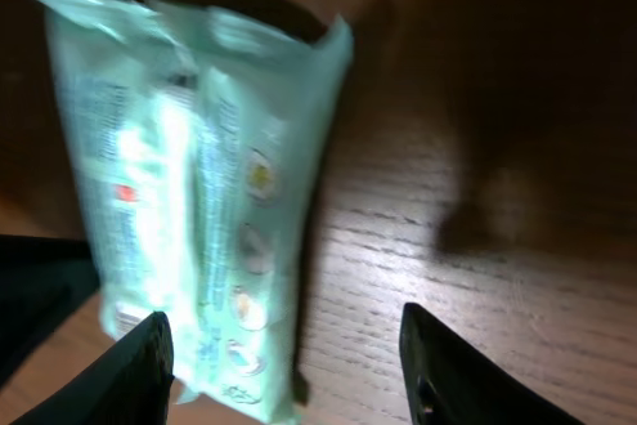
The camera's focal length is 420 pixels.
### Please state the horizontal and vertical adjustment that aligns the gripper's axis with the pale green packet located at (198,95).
1.7 cm to the left; 5.2 cm up

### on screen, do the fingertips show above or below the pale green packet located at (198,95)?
Below

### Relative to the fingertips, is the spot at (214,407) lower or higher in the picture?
Lower

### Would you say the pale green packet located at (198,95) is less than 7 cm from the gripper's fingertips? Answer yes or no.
Yes

